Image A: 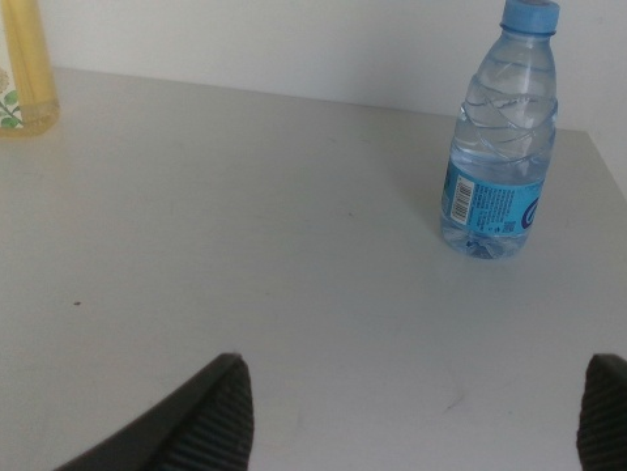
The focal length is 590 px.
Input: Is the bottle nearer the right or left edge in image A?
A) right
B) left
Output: A
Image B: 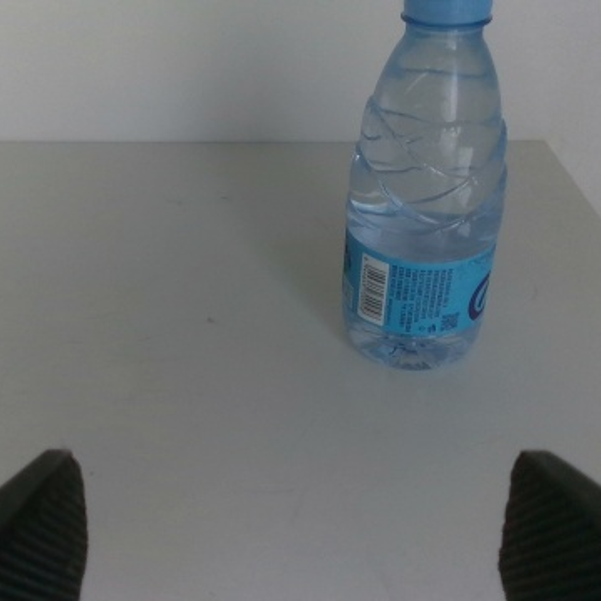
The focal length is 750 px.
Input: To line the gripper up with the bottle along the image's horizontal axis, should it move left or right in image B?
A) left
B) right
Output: B
